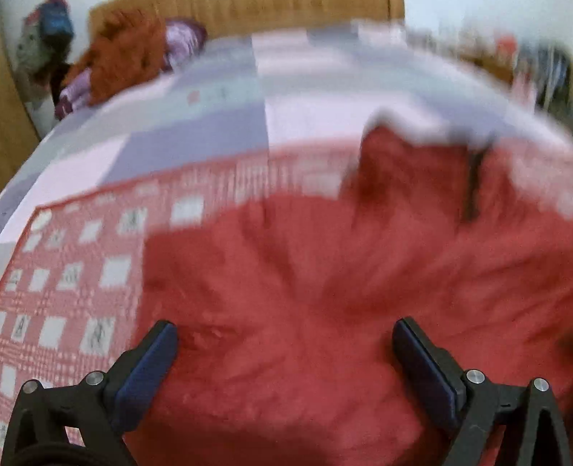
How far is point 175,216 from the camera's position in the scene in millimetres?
193

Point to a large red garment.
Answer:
(305,287)

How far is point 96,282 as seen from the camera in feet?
0.51

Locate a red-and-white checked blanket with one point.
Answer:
(70,272)

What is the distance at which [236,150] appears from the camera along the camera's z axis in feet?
0.80

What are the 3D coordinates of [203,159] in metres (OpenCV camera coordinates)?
(-0.094, -0.084, 0.241)

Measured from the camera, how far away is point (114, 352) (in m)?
0.12

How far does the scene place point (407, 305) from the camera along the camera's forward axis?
0.12 metres

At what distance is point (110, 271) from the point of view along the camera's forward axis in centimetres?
16.1

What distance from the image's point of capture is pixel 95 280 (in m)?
0.16

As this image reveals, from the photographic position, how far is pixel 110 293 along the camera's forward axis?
149mm
